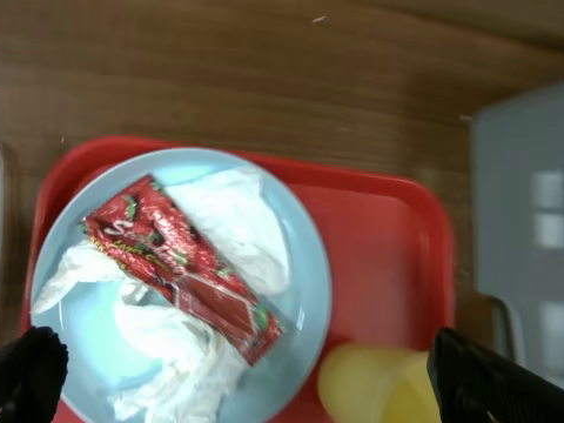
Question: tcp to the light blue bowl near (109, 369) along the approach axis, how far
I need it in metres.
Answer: Approximately 0.099 m

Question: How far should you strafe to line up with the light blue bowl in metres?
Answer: Left 0.085 m

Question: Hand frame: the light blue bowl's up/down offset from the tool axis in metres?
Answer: Down 0.120 m

